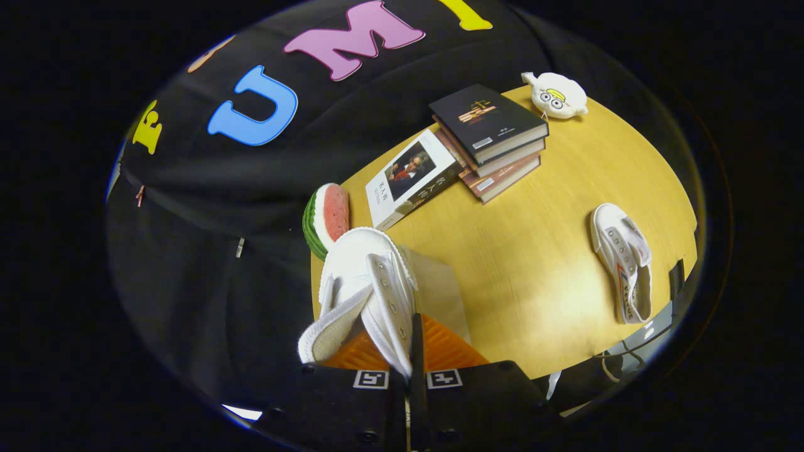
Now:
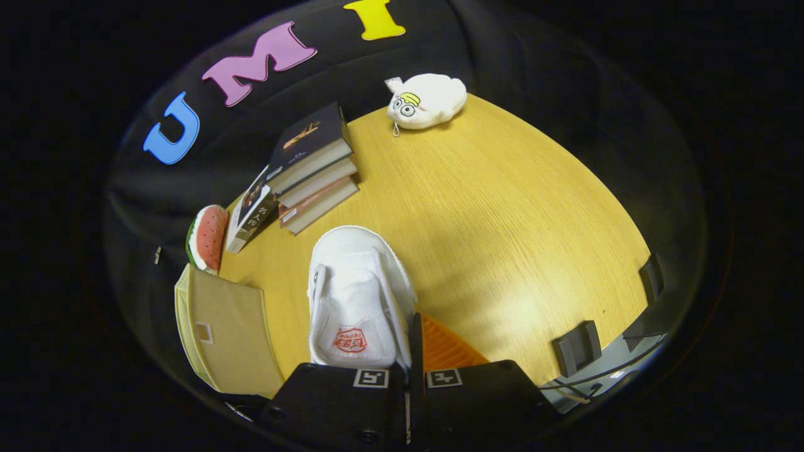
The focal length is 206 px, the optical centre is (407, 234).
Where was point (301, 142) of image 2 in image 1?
[487, 118]
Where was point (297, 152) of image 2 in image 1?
[499, 126]
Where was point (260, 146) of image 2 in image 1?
[374, 125]
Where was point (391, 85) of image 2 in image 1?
[528, 78]
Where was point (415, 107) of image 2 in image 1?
[562, 102]
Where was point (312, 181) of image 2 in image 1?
[513, 154]
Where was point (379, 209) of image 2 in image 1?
[565, 182]
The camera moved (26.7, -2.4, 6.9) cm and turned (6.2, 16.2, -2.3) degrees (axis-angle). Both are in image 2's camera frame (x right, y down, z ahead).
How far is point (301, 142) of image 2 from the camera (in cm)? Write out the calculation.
Same point in image 1: (487, 118)
Lens distortion: too large to triangulate
Depth ≈ 30.9 cm
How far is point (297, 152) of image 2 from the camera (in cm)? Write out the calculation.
Same point in image 1: (499, 126)
Lens distortion: too large to triangulate
Depth ≈ 29.2 cm
